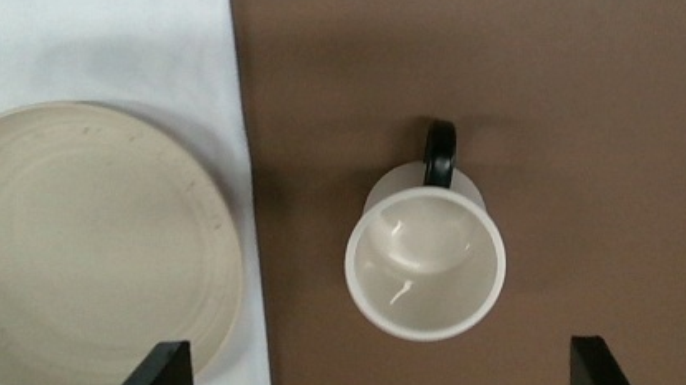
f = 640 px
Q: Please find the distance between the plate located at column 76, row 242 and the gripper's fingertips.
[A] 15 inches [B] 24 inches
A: A
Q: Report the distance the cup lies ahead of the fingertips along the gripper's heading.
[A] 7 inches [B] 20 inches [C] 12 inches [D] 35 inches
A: C
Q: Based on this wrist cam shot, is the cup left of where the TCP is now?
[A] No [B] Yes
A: A
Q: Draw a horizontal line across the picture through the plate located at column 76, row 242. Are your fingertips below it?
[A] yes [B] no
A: A
